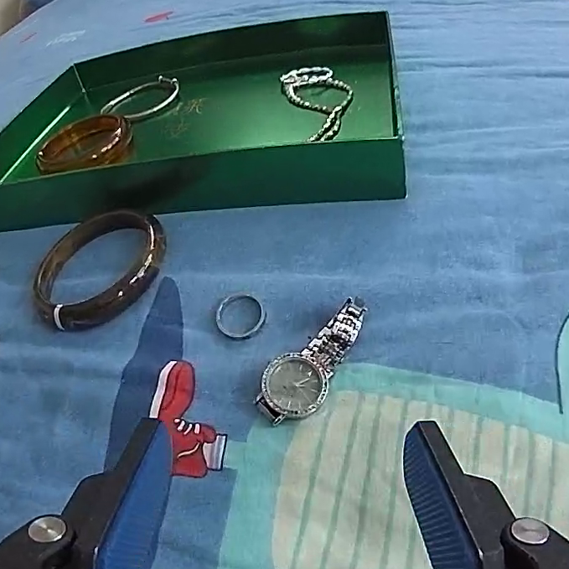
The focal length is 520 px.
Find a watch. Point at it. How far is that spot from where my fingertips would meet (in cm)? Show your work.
Where the fingertips would meet: at (292, 437), depth ~ 12.9 cm
Watch: at (297, 380), depth ~ 18.4 cm
Ahead = object depth - fingertip depth = 18.4 - 12.9 = 5.5 cm
Right of the fingertips ~ 0.2 cm
Down from the fingertips ~ -0.6 cm
Straight-line distance = sqrt(ahead**2 + right**2 + down**2) = sqrt(5.5**2 + 0.2**2 + (-0.6)**2) = 5.5 cm
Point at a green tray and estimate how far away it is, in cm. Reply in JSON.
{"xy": [175, 163], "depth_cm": 25.1}
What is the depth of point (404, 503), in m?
0.15
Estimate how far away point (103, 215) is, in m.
0.27
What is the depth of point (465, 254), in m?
0.22
